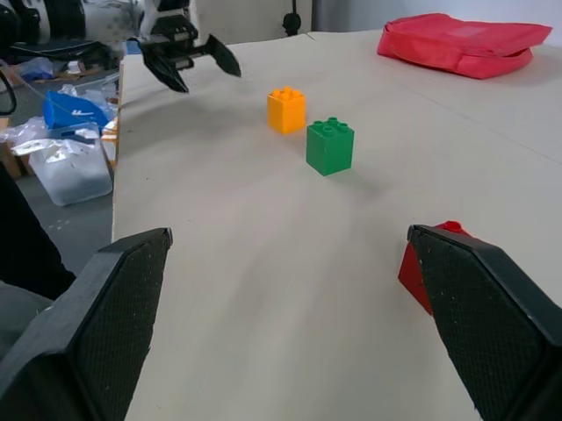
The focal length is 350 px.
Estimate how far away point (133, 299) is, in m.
0.07
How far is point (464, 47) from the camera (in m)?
0.53
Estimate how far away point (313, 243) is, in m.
0.24
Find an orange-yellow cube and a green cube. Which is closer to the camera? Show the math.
Orange-yellow cube: at (287, 103), depth ~ 36.6 cm
Green cube: at (328, 138), depth ~ 29.5 cm
Depths: 29.5 < 36.6
Closer: green cube
